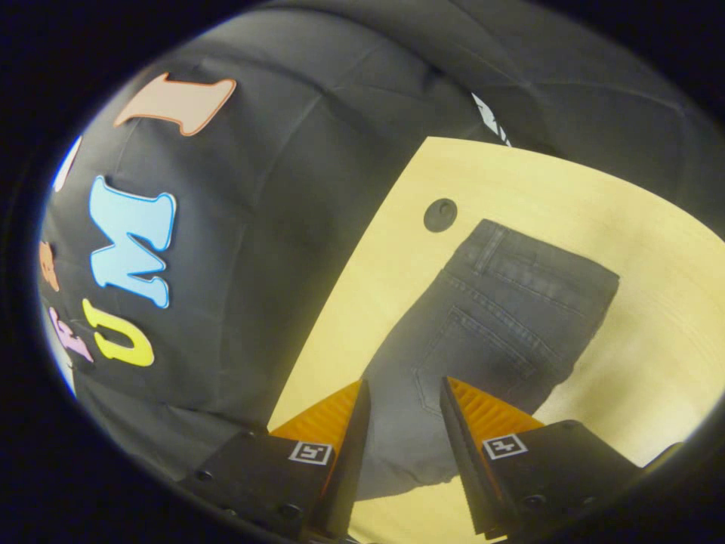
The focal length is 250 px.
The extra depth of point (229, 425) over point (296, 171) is 46.1cm.
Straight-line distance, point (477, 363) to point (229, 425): 139.1cm.
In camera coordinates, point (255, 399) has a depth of 81.3cm.
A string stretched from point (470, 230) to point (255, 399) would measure 102.4cm.
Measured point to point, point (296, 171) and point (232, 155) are 15.1cm apart.
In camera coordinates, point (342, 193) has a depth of 51.9cm.
